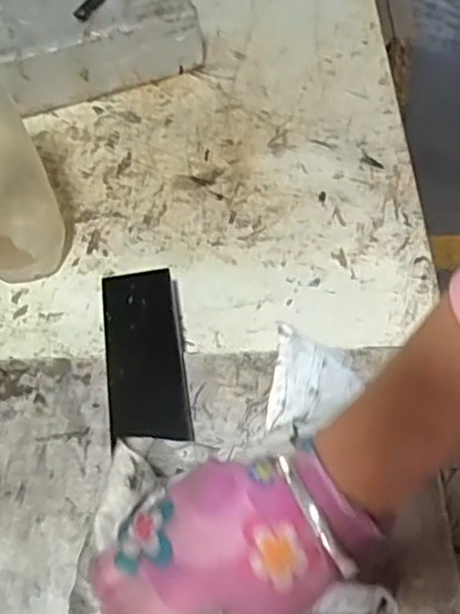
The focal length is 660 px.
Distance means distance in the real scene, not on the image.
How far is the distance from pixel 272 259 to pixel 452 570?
0.864 ft

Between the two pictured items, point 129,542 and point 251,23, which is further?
point 251,23

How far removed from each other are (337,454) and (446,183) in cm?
196.4

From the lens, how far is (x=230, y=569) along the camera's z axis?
0.286 metres

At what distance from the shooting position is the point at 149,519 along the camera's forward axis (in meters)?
0.319

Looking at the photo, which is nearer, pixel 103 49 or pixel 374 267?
pixel 374 267

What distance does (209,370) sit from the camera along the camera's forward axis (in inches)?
17.76

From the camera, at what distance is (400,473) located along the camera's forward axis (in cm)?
29.8

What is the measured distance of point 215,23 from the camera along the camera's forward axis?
72.6 cm

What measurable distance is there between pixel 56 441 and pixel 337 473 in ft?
0.684

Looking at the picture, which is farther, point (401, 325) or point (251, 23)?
point (251, 23)

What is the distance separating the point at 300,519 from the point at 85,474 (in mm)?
170

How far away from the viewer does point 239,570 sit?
28.6 centimetres

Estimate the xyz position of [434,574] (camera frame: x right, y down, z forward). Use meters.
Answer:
(0.116, 0.152, 0.367)

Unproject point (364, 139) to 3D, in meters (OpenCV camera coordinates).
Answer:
(0.121, -0.151, 0.600)

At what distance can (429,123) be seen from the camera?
190.9 cm

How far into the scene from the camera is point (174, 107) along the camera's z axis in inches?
25.47

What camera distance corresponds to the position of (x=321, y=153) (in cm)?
59.1

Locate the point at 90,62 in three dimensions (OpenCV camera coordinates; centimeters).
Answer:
(-13.1, -22.8, 62.9)

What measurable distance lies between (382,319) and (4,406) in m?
0.275

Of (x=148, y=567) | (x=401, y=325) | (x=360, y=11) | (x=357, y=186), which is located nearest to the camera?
(x=148, y=567)

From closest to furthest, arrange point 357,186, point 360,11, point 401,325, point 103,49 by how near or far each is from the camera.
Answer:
point 401,325 < point 357,186 < point 103,49 < point 360,11

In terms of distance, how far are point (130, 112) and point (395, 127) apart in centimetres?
25.1
